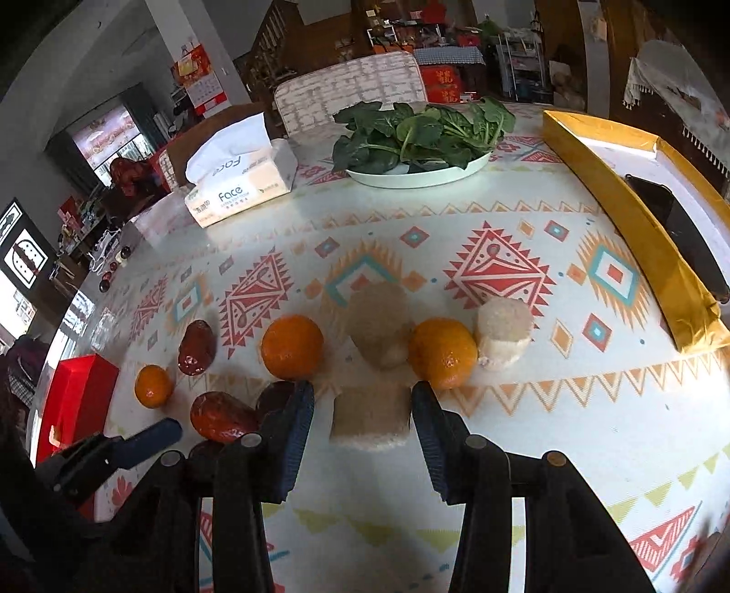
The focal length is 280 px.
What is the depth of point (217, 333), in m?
0.199
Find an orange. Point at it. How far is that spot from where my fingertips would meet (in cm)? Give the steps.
Where the fingertips would meet: pixel (363, 392), depth ≈ 12.9 cm
Orange: pixel (442, 349), depth ≈ 11.1 cm
Forward = object depth − fingertip depth = 11.1 − 12.9 = -1.8 cm
Right of the fingertips ≈ 3.2 cm
Down from the fingertips ≈ -2.3 cm
Total distance = √(forward² + right² + down²) = √((-1.8)² + 3.2² + (-2.3)²) = 4.3 cm
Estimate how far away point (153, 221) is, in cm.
49.5
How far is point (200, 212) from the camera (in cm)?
29.8
